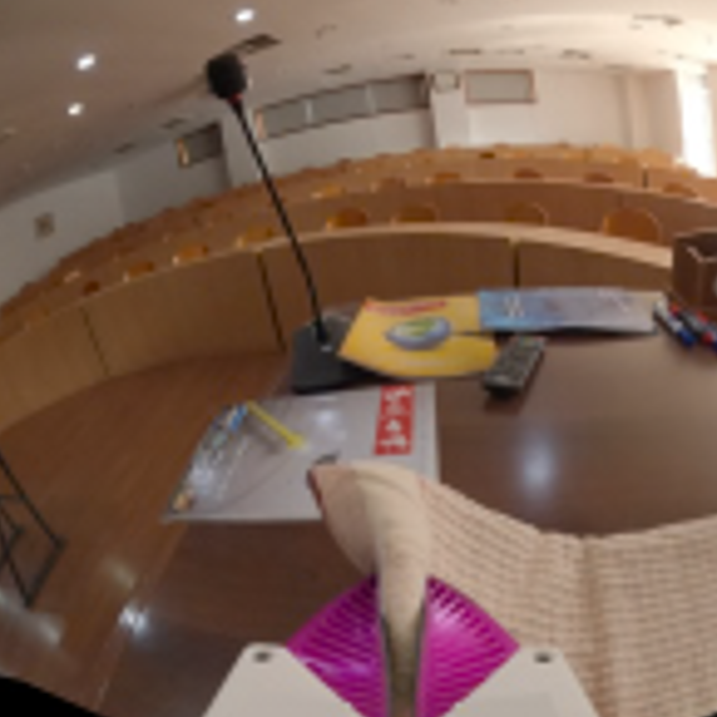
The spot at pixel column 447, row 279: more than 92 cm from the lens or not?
Yep.
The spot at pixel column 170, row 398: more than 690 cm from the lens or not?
Nope.
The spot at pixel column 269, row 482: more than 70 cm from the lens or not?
Nope.
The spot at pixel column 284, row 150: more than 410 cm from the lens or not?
Yep.
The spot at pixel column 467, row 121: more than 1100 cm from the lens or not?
Nope.
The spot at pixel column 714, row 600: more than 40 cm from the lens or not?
Nope.
